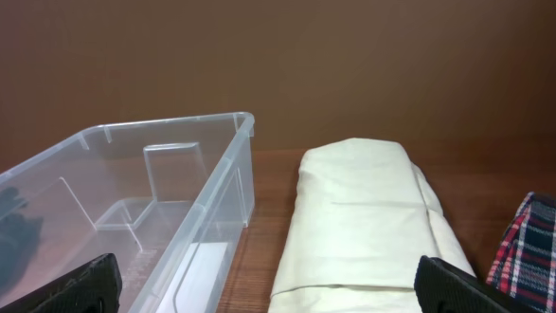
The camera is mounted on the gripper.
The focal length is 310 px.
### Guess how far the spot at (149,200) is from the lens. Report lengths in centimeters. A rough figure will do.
Maybe 51 centimeters.

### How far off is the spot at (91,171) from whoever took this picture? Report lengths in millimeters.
461 millimeters, roughly.

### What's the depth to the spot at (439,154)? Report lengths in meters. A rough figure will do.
The camera is 0.53 meters from the spot at (439,154).

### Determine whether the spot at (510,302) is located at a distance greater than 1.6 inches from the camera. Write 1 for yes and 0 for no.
1

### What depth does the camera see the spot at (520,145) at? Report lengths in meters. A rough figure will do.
It's 0.52 meters away.

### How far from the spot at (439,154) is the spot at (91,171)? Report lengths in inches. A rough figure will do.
That's roughly 22 inches.

